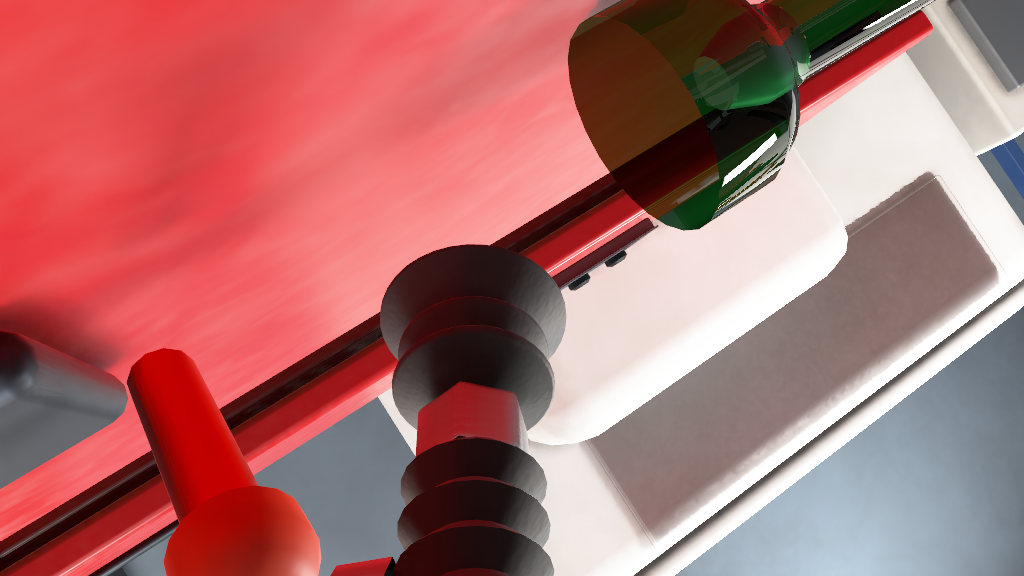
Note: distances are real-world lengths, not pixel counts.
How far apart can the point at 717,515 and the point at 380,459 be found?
1604 millimetres

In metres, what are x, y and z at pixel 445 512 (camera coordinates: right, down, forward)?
(-0.007, 0.022, 0.093)

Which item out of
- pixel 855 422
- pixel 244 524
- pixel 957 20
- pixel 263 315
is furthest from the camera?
pixel 957 20

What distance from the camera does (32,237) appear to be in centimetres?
18.1

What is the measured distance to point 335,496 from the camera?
3851 millimetres

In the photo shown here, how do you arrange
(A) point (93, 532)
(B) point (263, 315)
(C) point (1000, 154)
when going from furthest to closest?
(C) point (1000, 154)
(A) point (93, 532)
(B) point (263, 315)

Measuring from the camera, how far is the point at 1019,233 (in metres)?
3.109

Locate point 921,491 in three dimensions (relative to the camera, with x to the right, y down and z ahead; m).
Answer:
(1.934, 0.961, 4.386)

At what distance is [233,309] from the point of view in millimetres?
352

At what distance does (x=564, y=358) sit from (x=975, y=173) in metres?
1.737

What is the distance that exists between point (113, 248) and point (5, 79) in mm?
91

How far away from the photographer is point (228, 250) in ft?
0.893

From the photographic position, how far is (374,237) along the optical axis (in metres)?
0.386

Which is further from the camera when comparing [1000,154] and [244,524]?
[1000,154]

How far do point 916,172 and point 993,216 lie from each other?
0.306 meters

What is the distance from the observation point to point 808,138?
9.866 feet

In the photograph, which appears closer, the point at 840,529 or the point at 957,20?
the point at 957,20

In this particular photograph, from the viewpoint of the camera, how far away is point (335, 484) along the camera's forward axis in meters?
3.860

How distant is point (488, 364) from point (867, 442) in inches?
182.78

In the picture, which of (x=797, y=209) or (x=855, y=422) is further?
(x=855, y=422)

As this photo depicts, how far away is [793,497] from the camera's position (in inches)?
167.42

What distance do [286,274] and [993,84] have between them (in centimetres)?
368.5

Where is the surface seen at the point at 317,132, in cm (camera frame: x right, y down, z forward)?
(-4.7, -3.7, 22.3)
